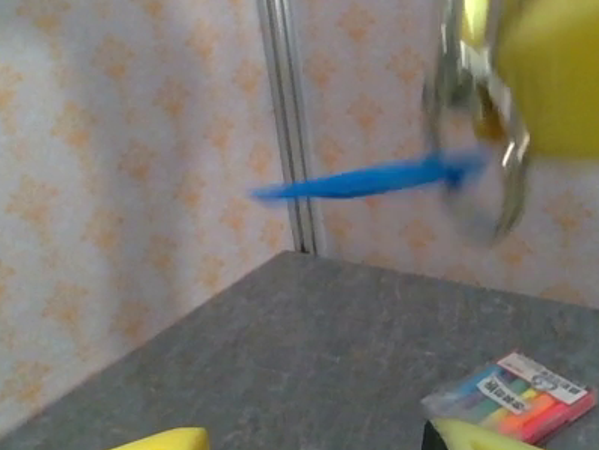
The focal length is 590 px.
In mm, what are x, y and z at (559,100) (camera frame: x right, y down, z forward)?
(29, -14, 65)

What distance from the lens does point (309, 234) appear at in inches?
38.77

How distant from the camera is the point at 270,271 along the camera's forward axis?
0.909 meters

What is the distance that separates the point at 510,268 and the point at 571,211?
0.391ft

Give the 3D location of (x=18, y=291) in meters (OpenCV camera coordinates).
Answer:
(-0.299, 0.071, 0.633)

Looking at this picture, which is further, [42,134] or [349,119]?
[349,119]

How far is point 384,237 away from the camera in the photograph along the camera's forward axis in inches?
36.20

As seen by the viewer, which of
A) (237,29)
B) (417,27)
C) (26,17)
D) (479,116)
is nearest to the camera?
(479,116)

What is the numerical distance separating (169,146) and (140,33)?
141mm

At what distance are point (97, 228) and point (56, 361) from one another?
160 mm

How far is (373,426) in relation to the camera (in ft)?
1.834

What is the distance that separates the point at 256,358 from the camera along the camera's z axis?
69.3cm

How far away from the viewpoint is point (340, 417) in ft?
1.900

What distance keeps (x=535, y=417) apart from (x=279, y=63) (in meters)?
0.602

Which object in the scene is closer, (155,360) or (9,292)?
(9,292)

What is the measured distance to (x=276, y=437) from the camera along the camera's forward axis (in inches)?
22.21

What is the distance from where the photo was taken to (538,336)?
0.660 metres

